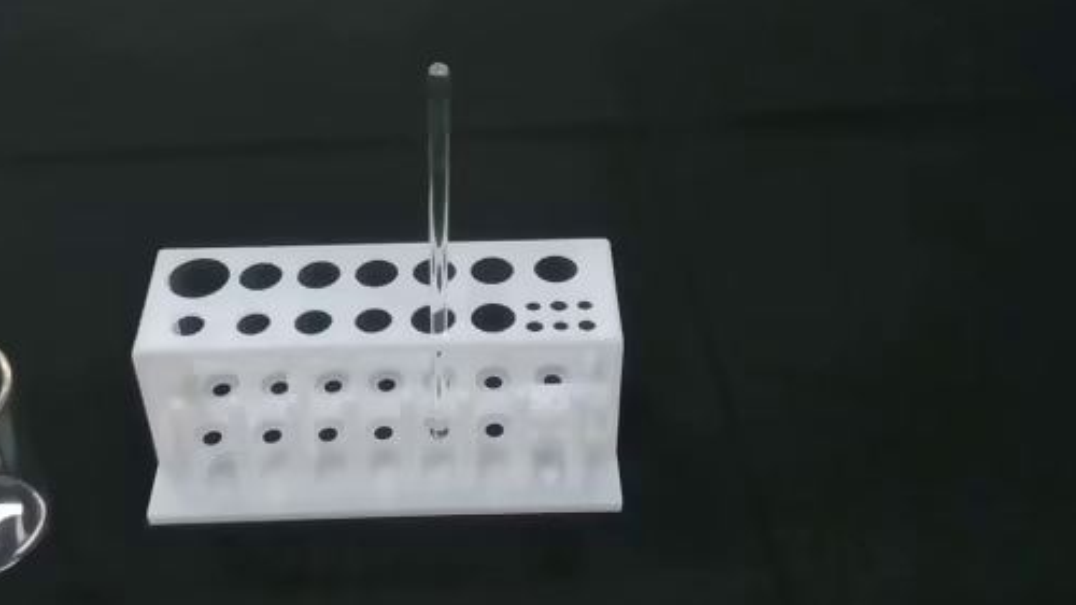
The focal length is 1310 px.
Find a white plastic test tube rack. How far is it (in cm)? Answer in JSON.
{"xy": [285, 360], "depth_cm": 61.4}
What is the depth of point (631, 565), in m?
0.620
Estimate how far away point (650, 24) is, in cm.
98.3
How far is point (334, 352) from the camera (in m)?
0.611
